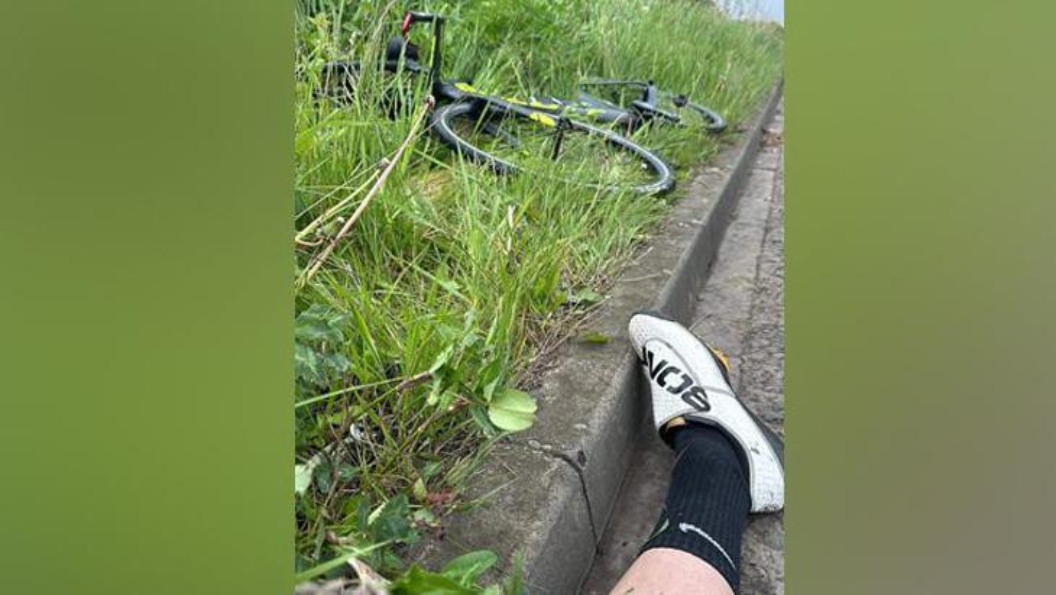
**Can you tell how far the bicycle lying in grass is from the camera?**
Around 324 centimeters.

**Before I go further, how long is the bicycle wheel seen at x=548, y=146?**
Around 68 centimeters.

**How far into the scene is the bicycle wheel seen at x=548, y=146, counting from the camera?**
Around 310 centimeters.

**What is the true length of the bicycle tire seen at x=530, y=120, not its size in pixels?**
Around 68 centimeters.

